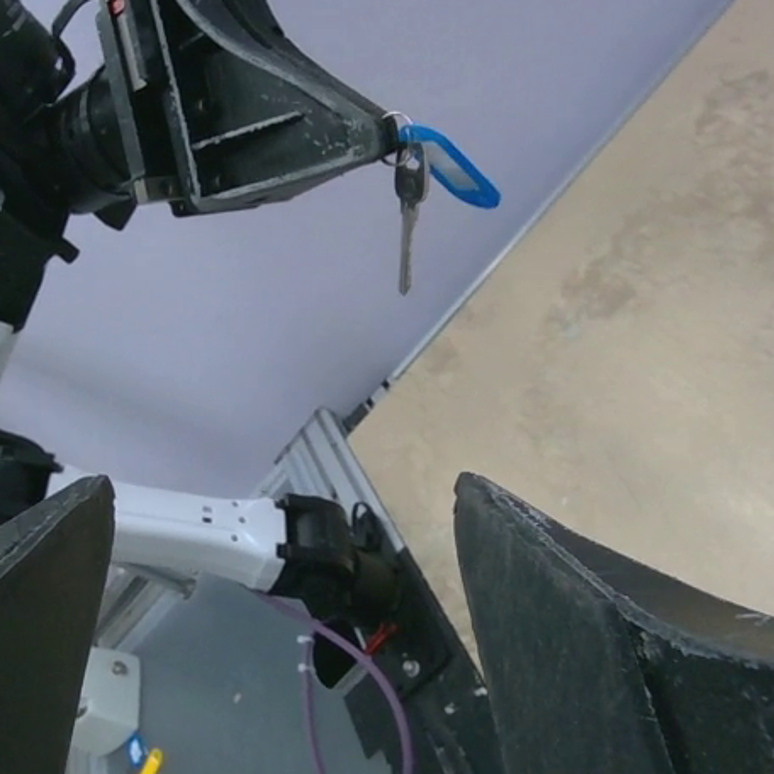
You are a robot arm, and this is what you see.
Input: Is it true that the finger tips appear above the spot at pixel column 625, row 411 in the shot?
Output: no
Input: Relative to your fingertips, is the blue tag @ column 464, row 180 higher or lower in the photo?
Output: higher
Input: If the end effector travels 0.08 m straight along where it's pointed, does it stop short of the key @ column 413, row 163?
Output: yes
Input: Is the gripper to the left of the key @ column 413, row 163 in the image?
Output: yes
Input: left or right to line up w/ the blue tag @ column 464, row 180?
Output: right
